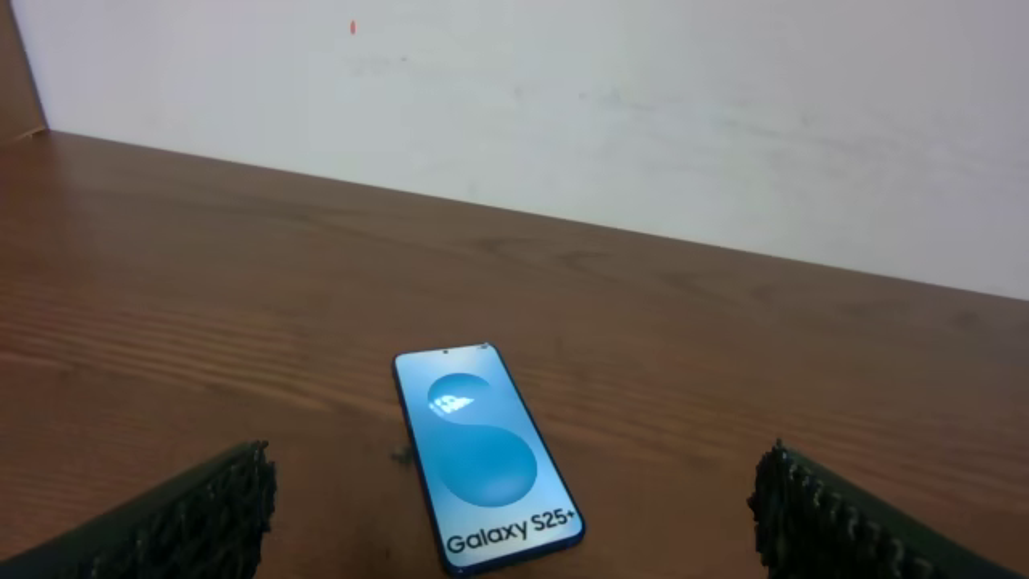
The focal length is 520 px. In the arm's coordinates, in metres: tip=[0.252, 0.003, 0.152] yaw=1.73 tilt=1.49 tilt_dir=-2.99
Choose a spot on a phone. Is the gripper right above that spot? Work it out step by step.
Phone: at (505, 515)
Where the gripper would land: below the picture
Offset right in the picture ≈ 0.021 m
Offset up in the picture ≈ 0.103 m
Picture right, in the arm's axes = (cos(yaw), sin(yaw)) = (cos(1.73), sin(1.73)) = (-0.159, 0.987)
Picture up, in the arm's axes = (-sin(yaw), cos(yaw)) = (-0.987, -0.159)
Move = offset right × picture right + offset up × picture up = 0.021 × (-0.159, 0.987) + 0.103 × (-0.987, -0.159) = (-0.105, 0.004) m
New position = tip + move = (0.252, 0.003) + (-0.105, 0.004) = (0.147, 0.007) m
Distance to move = √((-0.105)² + 0.004²) = 0.105 m
Lined up (within 0.02 m)? 0.105 ≥ 0.02, so no
